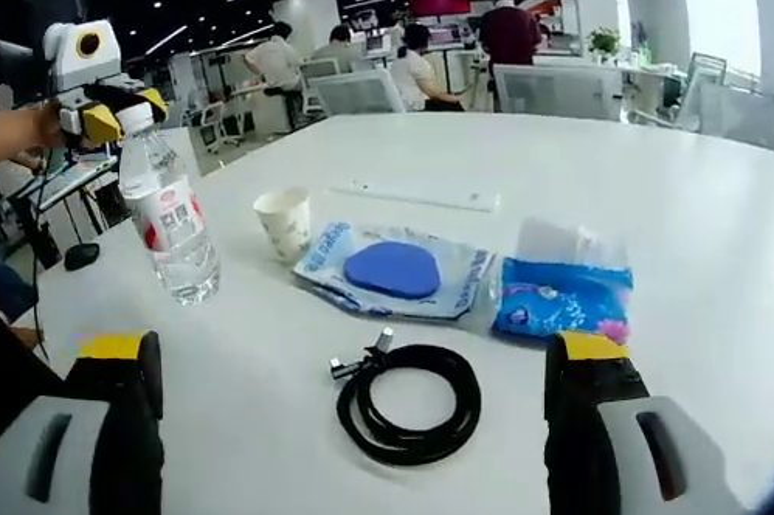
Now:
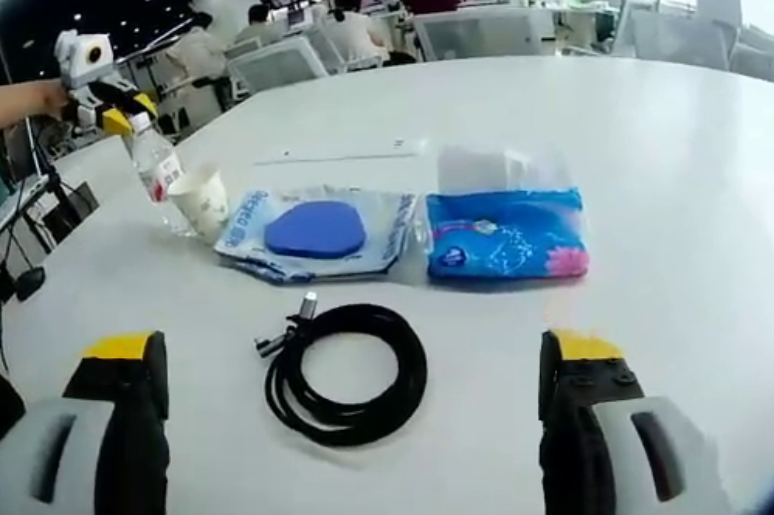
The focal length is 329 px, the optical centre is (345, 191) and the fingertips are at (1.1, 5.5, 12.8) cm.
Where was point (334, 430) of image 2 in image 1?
[392, 450]
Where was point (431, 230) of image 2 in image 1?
[502, 289]
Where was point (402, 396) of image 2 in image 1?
[457, 428]
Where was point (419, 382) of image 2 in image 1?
[473, 418]
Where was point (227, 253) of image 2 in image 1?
[305, 276]
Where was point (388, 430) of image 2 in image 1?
[441, 455]
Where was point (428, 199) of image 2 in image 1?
[505, 261]
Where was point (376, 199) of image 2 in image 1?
[452, 250]
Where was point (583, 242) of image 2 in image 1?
[627, 317]
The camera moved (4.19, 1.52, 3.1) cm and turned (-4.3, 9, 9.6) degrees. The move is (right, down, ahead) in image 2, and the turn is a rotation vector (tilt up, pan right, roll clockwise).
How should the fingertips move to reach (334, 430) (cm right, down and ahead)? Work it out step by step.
Match in image 1: (392, 450)
Lens distortion: too large to triangulate
Estimated depth ≈ 16.8 cm
Right of the camera ≈ -0.7 cm
Down from the camera ≈ 15.1 cm
Offset = (right, down, depth) − fingertips = (-0.7, 15.1, 16.8) − (1.1, 5.5, 12.8) = (-1.8, 9.6, 4.0) cm
Would the fingertips close on that exact spot? no
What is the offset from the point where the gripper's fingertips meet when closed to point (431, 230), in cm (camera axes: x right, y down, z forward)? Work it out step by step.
Match in image 1: (502, 289)
Lens distortion: too large to triangulate
Estimated depth ≈ 26.4 cm
Right of the camera ≈ 7.1 cm
Down from the camera ≈ 3.2 cm
Offset = (right, down, depth) − fingertips = (7.1, 3.2, 26.4) − (1.1, 5.5, 12.8) = (6.0, -2.3, 13.6) cm
Would the fingertips close on that exact spot? no
